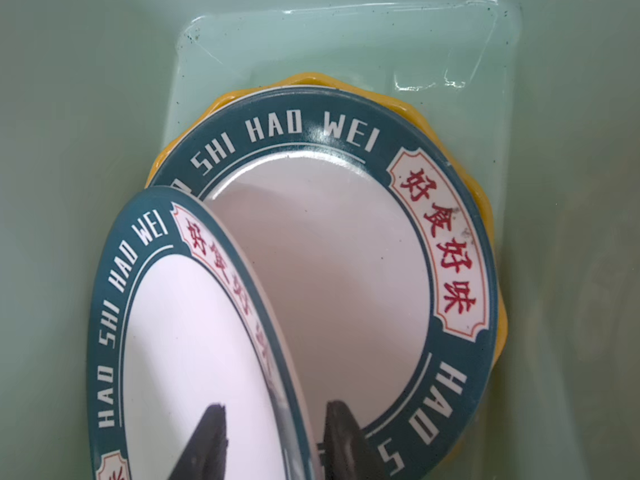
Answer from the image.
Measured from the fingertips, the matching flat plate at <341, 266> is 9.6 cm away.
